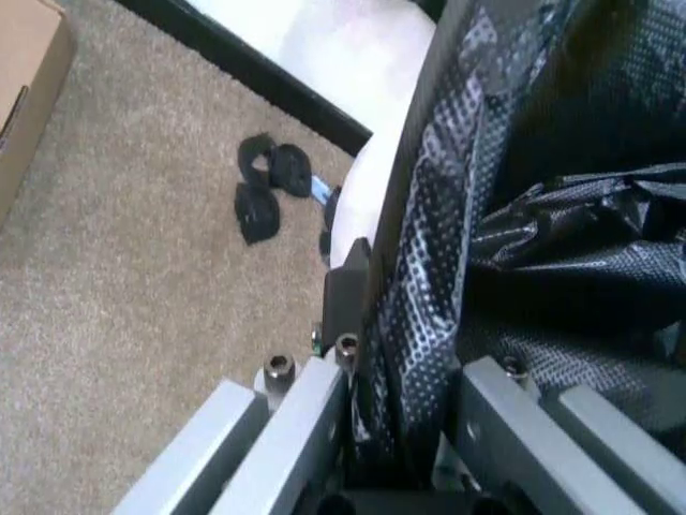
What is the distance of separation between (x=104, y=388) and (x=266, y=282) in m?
0.196

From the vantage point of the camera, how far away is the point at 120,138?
0.394 metres

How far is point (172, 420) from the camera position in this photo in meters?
0.370

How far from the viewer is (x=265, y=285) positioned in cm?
45.9

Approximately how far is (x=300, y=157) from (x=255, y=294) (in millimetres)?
175

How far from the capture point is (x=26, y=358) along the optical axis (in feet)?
1.042

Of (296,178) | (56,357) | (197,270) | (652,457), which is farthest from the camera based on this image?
(296,178)

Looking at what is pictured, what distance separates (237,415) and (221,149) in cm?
42.8

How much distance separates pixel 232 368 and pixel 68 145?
0.252 meters

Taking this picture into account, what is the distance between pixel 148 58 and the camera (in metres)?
0.426

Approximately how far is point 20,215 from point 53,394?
0.134m

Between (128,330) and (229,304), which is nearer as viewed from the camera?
(128,330)

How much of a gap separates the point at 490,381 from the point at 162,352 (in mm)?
382

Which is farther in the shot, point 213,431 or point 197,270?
point 197,270

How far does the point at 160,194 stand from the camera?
16.06 inches

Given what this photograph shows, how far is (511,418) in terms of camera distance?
7.0cm

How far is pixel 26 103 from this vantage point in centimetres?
31.0

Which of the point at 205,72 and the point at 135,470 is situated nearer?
the point at 135,470

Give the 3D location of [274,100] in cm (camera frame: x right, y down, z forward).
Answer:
(-9.5, -17.4, 50.5)

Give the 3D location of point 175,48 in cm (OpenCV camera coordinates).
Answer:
(-21.4, -20.4, 44.6)

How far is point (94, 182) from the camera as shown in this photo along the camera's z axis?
0.373 m

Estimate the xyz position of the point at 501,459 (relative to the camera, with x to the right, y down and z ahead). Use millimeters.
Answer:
(34, 32, 72)

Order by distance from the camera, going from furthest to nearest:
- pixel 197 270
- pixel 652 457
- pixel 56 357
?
1. pixel 197 270
2. pixel 56 357
3. pixel 652 457
